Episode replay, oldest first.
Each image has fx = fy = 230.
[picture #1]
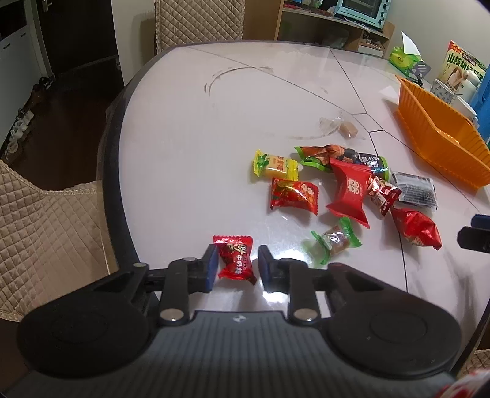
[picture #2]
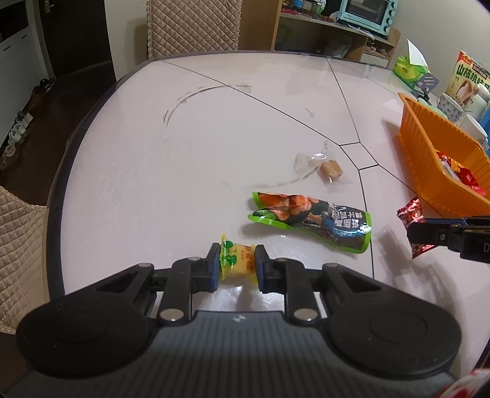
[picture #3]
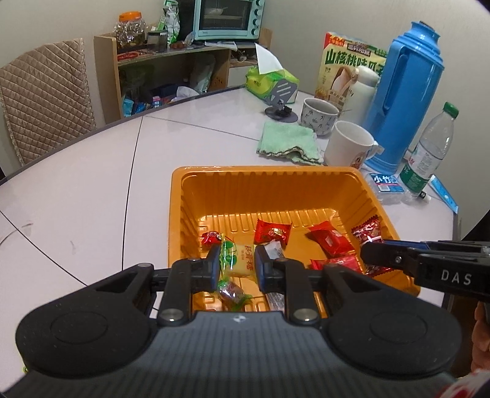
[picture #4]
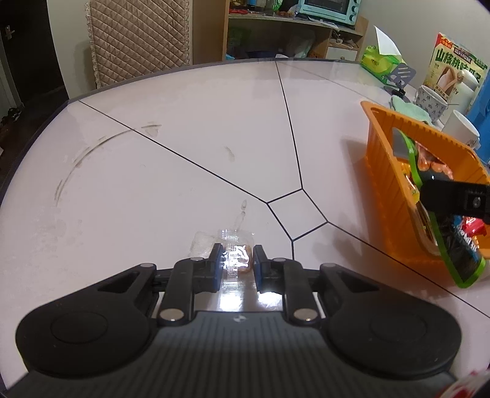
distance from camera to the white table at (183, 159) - 24.3 cm
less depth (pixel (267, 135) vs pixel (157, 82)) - Pixel (267, 135)
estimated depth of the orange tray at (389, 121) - 24.5 cm
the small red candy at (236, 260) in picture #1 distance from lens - 15.6 cm
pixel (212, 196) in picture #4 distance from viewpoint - 21.6 cm
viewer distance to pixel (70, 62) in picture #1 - 180.8 cm
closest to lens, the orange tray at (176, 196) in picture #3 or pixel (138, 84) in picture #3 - The orange tray at (176, 196) in picture #3
